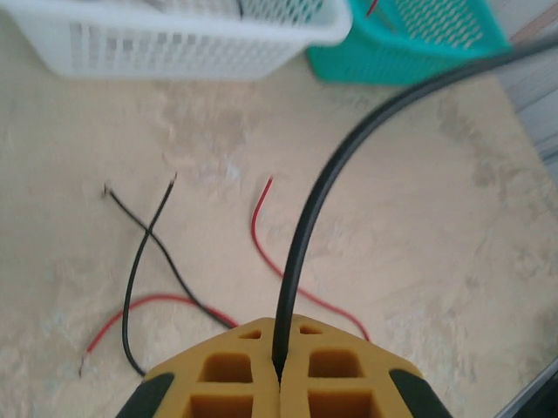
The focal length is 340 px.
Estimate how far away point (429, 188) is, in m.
0.422
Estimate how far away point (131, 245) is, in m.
0.249
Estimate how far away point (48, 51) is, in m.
0.227
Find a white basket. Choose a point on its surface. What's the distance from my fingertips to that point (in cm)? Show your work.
Where the fingertips would meet: at (278, 330), depth ≈ 9.4 cm
White basket: at (233, 39), depth ≈ 22.9 cm
Ahead = object depth - fingertip depth = 22.9 - 9.4 = 13.5 cm
Right of the fingertips ≈ -2.9 cm
Down from the fingertips ≈ -14.8 cm
Straight-line distance = √(ahead² + right² + down²) = √(13.5² + (-2.9)² + (-14.8)²) = 20.2 cm
